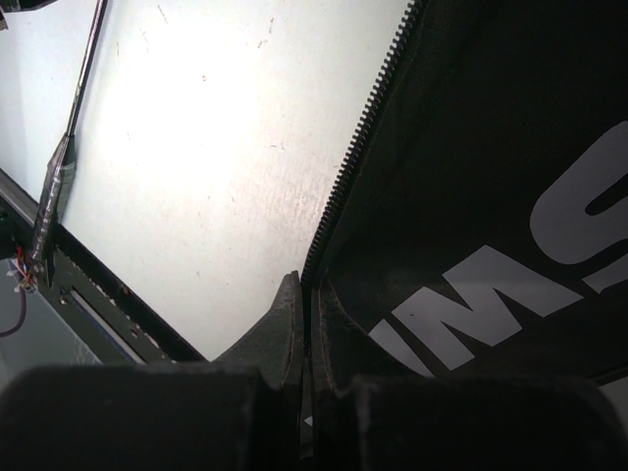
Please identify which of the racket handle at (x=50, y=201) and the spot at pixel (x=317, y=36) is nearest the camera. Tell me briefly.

The closer one is the spot at pixel (x=317, y=36).

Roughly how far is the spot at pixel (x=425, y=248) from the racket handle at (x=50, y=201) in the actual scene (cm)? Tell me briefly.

Straight line: 43.9 cm.

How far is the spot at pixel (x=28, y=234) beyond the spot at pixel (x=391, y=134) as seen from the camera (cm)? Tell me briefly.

35.3 cm.

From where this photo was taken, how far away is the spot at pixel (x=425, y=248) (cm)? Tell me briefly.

The spot at pixel (x=425, y=248) sits about 21.5 cm away.

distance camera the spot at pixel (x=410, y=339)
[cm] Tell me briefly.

About 24.3 cm.

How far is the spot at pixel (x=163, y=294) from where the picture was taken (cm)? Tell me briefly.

Its depth is about 41.2 cm.

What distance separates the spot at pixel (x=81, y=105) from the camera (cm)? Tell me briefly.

It's about 39.9 cm away.

